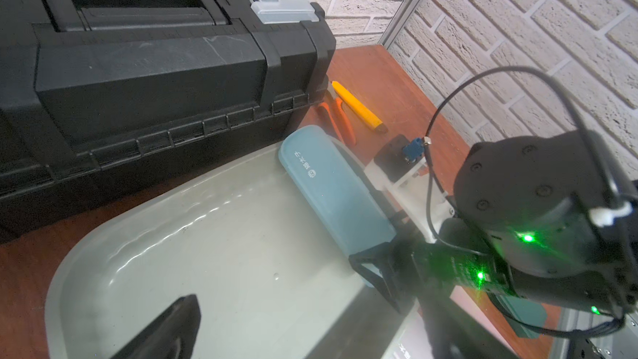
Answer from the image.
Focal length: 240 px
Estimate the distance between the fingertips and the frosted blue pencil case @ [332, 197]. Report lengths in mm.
213
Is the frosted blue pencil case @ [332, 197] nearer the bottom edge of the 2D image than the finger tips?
no
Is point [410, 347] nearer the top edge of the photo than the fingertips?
no
